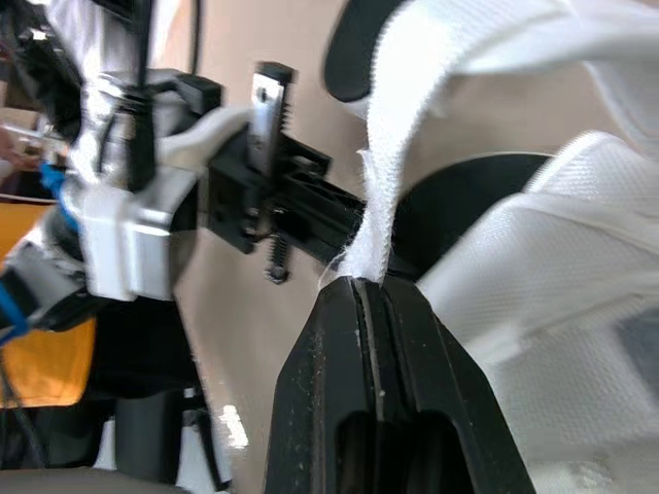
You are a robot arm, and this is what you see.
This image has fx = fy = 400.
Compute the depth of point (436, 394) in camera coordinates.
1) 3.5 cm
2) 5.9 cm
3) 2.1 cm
2
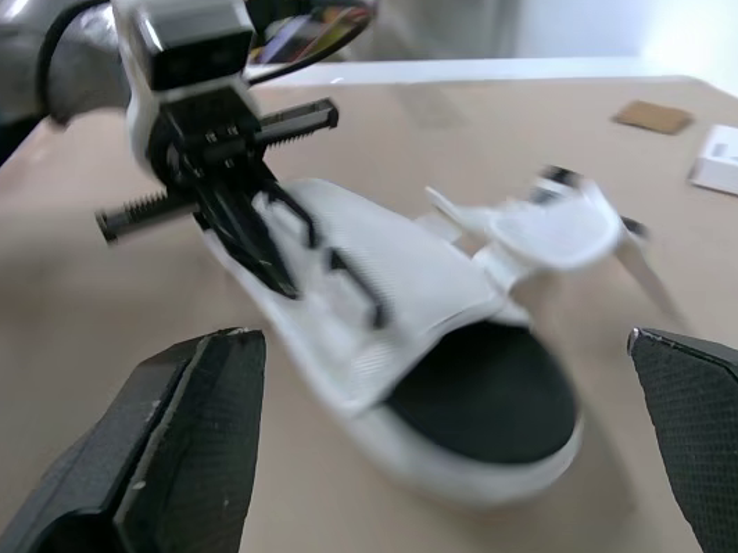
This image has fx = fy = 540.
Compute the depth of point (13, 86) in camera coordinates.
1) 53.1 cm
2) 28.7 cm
2
